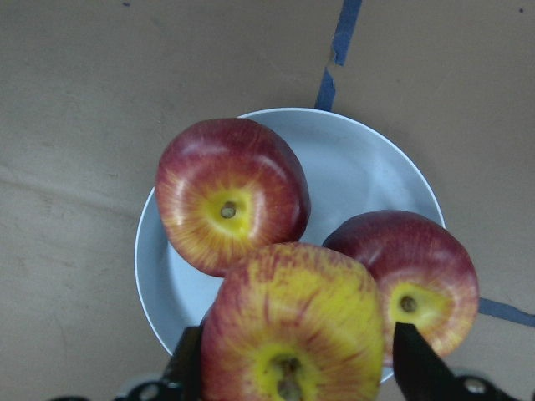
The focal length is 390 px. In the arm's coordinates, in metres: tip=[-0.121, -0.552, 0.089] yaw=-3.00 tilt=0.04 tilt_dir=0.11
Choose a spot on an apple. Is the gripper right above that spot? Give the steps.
Apple: at (292, 326)
Going straight down, the gripper lands at: (298, 343)
Error right in the picture: about -0.004 m
Error up in the picture: about 0.024 m
Picture right, in the arm's axes = (cos(yaw), sin(yaw)) = (cos(-3.00), sin(-3.00)) = (-0.990, -0.141)
Picture up, in the arm's axes = (-sin(yaw), cos(yaw)) = (0.141, -0.990)
Move = error right * picture right + error up * picture up = -0.004 * (-0.990, -0.141) + 0.024 * (0.141, -0.990) = (0.007, -0.023) m
Target = tip + move = (-0.121, -0.552) + (0.007, -0.023) = (-0.114, -0.575) m
Distance to move = sqrt(0.007^2 + (-0.023)^2) = 0.024 m
Lined up (within 0.02 m)? 0.024 >= 0.02, so no
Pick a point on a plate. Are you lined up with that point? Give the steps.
Plate: at (359, 159)
Going straight down, the gripper lands at: (298, 343)
Error right in the picture: about 0.039 m
Error up in the picture: about 0.076 m
Picture right, in the arm's axes = (cos(yaw), sin(yaw)) = (cos(-3.00), sin(-3.00)) = (-0.990, -0.141)
Picture up, in the arm's axes = (-sin(yaw), cos(yaw)) = (0.141, -0.990)
Move = error right * picture right + error up * picture up = 0.039 * (-0.990, -0.141) + 0.076 * (0.141, -0.990) = (-0.028, -0.081) m
Target = tip + move = (-0.121, -0.552) + (-0.028, -0.081) = (-0.149, -0.633) m
Distance to move = sqrt((-0.028)^2 + (-0.081)^2) = 0.086 m
Lined up (within 0.02 m)? 0.086 >= 0.02, so no
